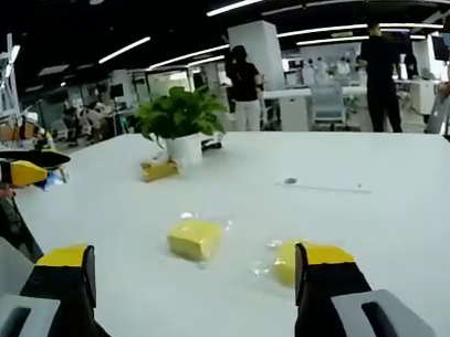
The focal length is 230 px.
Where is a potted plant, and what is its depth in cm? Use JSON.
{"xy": [177, 116], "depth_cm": 81.9}
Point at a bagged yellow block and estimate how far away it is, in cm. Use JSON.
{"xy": [195, 238], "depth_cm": 42.1}
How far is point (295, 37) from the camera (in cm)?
549.3
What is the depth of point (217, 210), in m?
0.584
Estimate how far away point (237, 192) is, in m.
0.655
